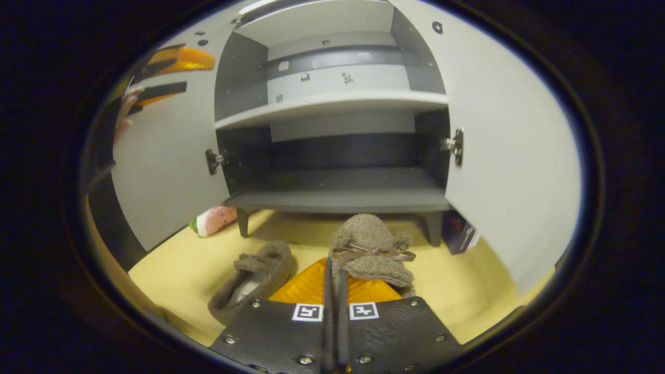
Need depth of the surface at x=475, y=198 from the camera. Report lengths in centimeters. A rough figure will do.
around 15 cm
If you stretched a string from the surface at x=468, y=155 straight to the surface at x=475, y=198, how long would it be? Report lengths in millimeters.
around 65 mm
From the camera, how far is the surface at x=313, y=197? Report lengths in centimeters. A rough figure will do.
around 30 cm
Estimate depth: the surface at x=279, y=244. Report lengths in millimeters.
around 256 mm
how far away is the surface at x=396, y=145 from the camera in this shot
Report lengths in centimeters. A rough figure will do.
around 46 cm
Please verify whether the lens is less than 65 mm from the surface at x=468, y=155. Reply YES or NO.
NO
